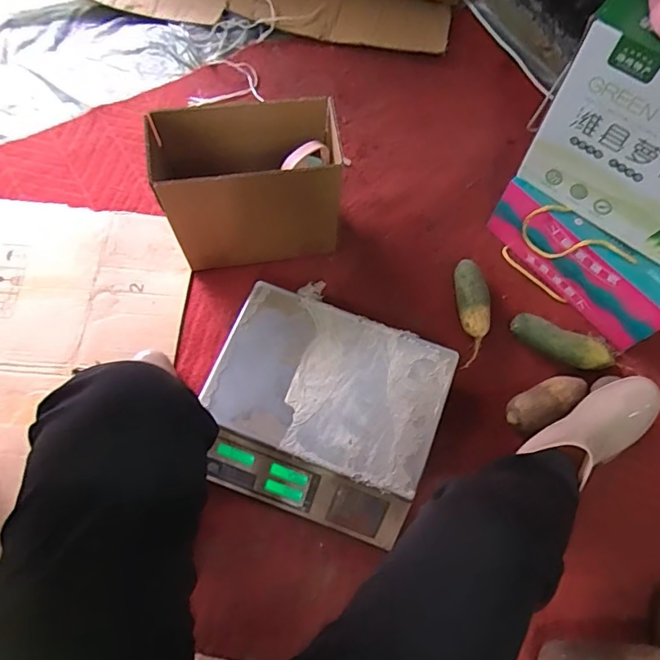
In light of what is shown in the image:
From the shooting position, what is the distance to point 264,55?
1.108 meters

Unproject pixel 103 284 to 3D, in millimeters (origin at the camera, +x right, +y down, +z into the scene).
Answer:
(-398, -77, 879)

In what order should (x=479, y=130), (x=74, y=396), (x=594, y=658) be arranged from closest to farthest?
(x=74, y=396), (x=594, y=658), (x=479, y=130)

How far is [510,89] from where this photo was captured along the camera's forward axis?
1021 mm

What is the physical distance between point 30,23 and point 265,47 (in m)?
0.535

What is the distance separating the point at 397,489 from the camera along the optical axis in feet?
2.134

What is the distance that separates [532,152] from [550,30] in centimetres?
52.0

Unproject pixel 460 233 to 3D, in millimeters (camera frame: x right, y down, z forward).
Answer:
(249, -181, 912)

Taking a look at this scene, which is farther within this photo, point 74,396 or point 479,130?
point 479,130

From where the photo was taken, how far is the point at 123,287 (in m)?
0.877

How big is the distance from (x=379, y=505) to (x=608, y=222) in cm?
56.5

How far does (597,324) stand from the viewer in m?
0.835

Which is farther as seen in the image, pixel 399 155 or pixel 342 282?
pixel 399 155

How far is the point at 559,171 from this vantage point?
74.4 centimetres

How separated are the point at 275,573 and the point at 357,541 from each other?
130 millimetres

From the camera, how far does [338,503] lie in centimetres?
70.0

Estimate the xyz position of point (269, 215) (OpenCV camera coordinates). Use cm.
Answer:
(-9.2, -17.9, 77.6)

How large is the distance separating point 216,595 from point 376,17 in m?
1.172

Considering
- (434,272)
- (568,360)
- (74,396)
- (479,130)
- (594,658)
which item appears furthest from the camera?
(479,130)

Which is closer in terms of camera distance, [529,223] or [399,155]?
[529,223]

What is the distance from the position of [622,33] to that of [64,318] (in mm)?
910

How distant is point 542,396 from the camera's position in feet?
2.443

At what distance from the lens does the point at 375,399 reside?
70.0 centimetres
